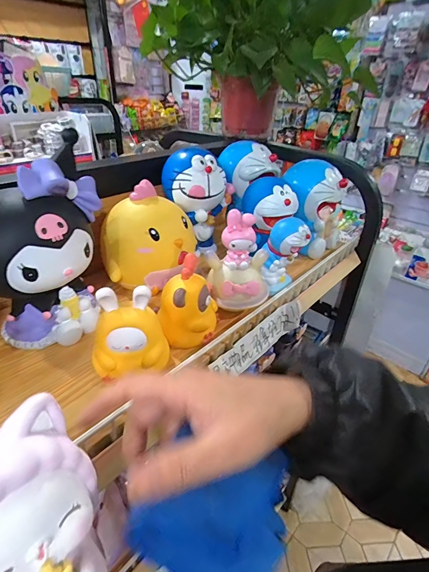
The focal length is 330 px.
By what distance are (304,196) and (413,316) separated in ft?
4.526

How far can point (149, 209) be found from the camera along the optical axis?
1.587 ft

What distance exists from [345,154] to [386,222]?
23.65 inches

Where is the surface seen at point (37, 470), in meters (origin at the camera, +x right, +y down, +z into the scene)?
(-0.086, 0.090, 0.162)

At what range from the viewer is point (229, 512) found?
0.193 meters

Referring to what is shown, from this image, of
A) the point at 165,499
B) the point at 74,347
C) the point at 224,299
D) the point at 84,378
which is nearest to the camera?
the point at 165,499

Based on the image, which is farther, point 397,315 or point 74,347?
point 397,315

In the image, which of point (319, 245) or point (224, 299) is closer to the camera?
point (224, 299)

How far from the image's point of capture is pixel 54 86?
57.73 inches

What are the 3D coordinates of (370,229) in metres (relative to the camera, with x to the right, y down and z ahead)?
(0.318, -0.116, 0.677)

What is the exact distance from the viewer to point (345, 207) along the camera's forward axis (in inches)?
83.87

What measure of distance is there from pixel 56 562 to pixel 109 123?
6.426ft

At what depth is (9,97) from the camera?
4.473 ft

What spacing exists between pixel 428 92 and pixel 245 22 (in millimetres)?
1626

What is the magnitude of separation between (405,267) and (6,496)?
178.7cm

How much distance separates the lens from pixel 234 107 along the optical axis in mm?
715

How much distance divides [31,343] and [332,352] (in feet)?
1.164

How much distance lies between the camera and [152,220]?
478 mm

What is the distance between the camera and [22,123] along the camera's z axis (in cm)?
142.0

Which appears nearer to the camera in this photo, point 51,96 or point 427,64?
point 51,96

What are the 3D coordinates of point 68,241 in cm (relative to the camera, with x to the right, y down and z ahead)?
(-16.4, -5.0, 37.4)

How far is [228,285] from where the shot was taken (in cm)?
45.9

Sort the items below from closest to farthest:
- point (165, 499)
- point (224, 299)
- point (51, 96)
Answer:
point (165, 499)
point (224, 299)
point (51, 96)
